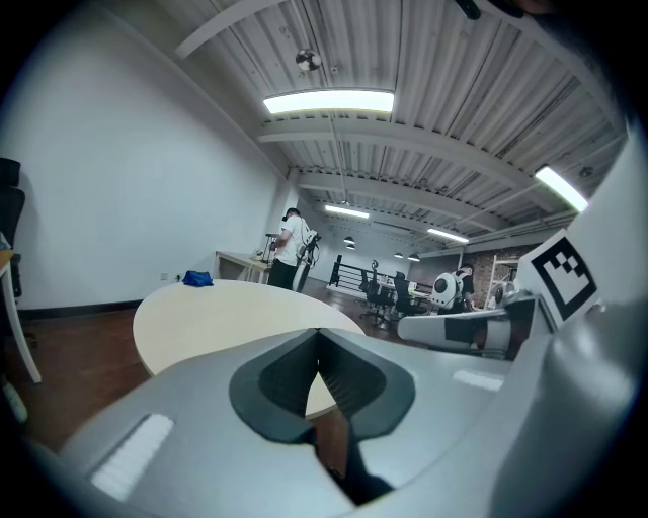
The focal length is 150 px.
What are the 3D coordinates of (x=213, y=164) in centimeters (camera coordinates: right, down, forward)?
(-134.8, -117.3, 149.4)

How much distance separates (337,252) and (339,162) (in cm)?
269.0

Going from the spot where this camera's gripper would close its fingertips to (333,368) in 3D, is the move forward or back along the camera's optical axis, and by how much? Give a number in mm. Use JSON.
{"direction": "back", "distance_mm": 24}

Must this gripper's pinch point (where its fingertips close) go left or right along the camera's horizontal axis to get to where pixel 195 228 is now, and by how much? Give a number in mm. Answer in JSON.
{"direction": "left", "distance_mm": 1561}

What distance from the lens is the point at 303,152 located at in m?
2.48

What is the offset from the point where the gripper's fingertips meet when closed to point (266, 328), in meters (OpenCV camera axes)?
(-0.210, 0.206, 0.408)

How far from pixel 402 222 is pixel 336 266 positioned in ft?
7.49

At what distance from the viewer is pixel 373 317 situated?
2.95 metres

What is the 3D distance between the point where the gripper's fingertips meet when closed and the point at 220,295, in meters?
0.75

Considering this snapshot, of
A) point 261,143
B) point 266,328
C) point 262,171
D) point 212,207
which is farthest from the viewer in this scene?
point 262,171

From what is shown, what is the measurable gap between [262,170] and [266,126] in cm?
73.9

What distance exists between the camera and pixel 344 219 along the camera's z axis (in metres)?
4.33

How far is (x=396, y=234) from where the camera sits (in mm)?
4098

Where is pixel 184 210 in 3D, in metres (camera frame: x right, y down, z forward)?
(-1.562, -0.543, 1.365)

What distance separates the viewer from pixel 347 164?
2.55 metres

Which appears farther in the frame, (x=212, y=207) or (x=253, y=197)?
(x=253, y=197)

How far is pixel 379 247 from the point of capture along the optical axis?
13.781 feet

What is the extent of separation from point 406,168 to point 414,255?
8.696 ft

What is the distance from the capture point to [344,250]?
437.5 cm

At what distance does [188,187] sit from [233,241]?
1.06 m

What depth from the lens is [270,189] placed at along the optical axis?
274.0cm

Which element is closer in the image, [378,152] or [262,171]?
[378,152]

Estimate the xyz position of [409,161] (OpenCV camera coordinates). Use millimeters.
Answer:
(1403, -1549, 2004)

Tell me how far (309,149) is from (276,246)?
1.96 meters

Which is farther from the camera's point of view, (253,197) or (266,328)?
(253,197)

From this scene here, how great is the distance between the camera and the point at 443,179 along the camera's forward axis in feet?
6.82

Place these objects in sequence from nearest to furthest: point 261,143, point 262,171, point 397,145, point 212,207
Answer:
point 397,145, point 212,207, point 261,143, point 262,171
